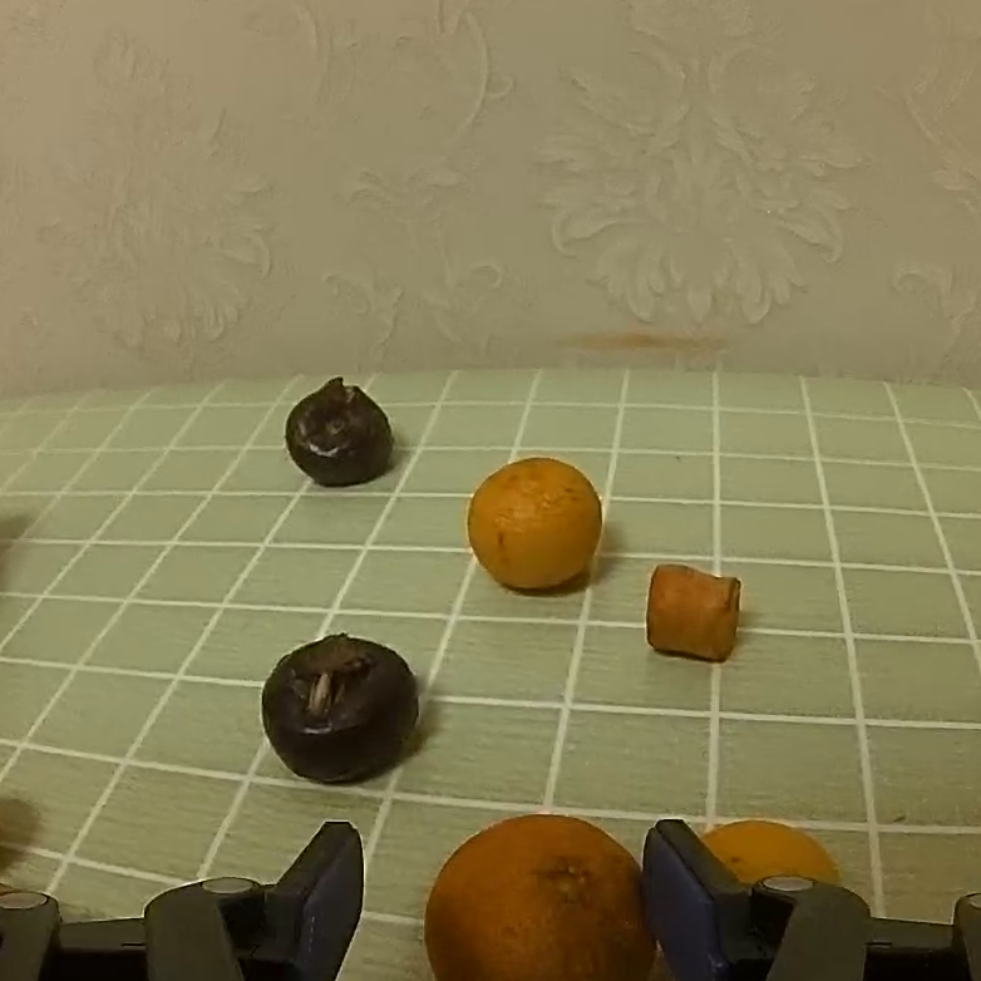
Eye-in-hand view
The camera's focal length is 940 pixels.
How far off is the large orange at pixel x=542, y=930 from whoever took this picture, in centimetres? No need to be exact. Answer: ~15 cm
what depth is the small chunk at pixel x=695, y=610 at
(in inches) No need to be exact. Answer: ~9 in
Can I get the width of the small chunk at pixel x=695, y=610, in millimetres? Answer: ~25 mm
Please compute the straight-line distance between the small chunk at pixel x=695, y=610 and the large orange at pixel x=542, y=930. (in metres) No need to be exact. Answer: ~0.11 m
